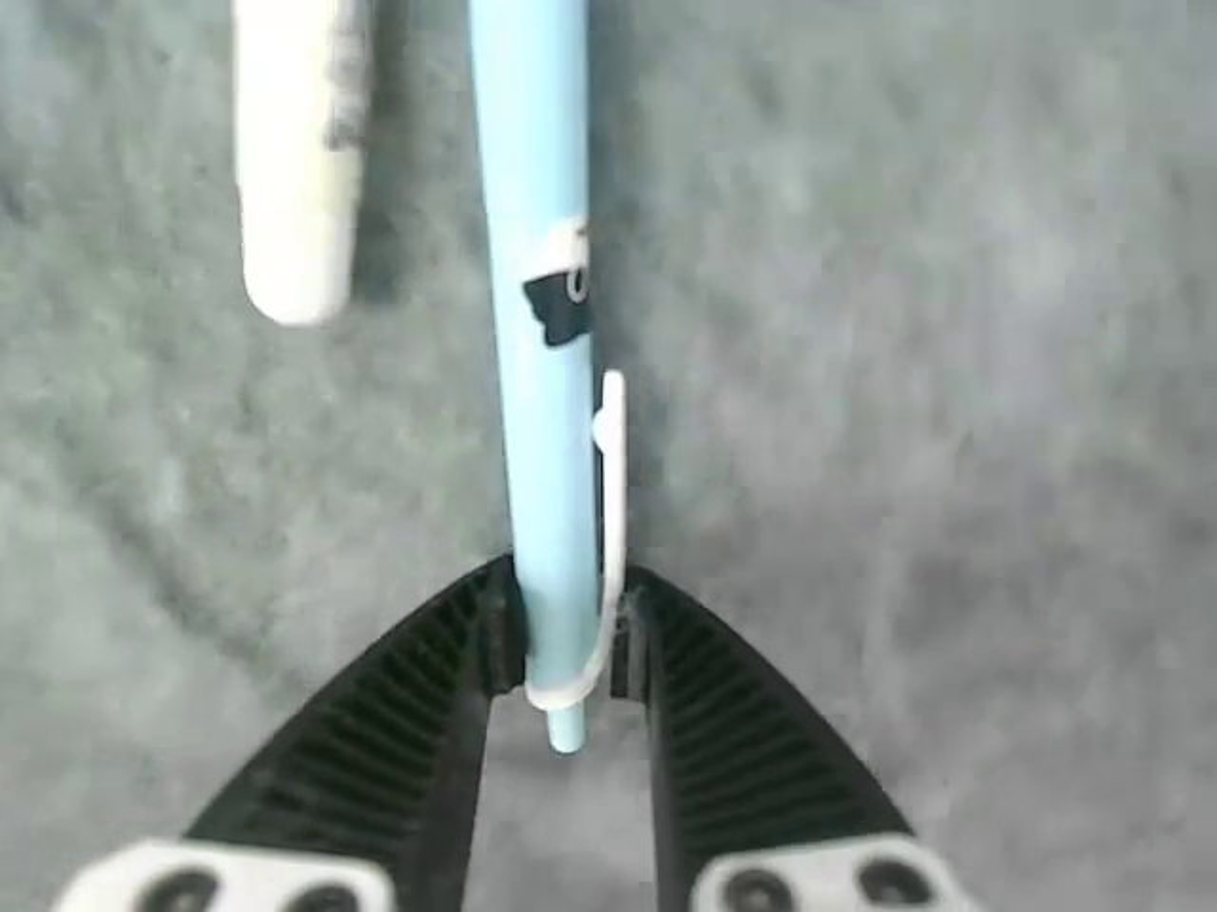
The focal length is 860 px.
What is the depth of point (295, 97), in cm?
8.9
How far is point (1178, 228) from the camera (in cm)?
9.6
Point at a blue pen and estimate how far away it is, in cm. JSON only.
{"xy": [540, 284], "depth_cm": 9.1}
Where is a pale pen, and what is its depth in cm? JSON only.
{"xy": [301, 173], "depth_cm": 9.2}
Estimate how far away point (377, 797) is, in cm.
8.6
